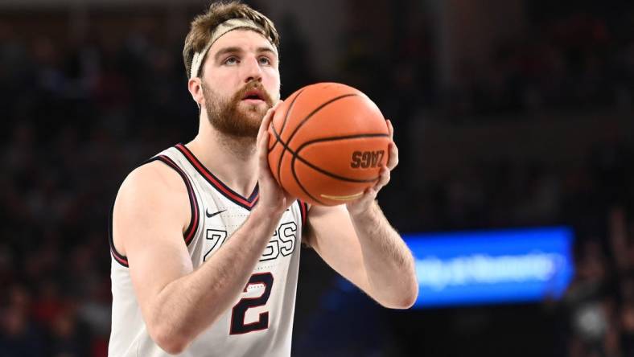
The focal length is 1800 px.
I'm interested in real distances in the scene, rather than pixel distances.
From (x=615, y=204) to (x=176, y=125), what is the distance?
824cm

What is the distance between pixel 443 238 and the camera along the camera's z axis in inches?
842

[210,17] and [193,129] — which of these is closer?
[210,17]

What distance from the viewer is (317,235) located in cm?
788

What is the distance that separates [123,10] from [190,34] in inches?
1045

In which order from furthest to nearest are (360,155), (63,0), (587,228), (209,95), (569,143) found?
(63,0)
(569,143)
(587,228)
(209,95)
(360,155)

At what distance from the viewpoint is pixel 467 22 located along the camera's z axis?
2859 cm

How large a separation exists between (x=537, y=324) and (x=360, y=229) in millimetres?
15665

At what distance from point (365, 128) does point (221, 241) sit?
46.3 inches

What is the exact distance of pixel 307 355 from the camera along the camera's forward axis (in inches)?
859

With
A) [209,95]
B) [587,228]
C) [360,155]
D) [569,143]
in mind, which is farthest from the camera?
[569,143]

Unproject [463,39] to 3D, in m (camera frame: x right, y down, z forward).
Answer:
(2.32, -2.19, 28.47)

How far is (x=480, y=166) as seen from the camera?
2416 centimetres

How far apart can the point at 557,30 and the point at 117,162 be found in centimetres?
721

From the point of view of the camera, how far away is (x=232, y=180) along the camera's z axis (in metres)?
7.47

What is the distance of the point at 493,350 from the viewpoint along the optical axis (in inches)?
939

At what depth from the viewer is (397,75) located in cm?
2747

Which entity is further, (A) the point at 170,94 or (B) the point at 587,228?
(A) the point at 170,94

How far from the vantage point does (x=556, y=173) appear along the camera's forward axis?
23.3 m

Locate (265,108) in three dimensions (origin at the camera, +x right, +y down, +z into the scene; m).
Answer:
(-0.20, -0.28, 7.10)

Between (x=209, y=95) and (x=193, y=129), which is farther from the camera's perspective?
(x=193, y=129)

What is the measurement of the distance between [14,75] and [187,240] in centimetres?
2065

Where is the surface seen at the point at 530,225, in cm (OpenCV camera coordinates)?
(247, 54, 2080)
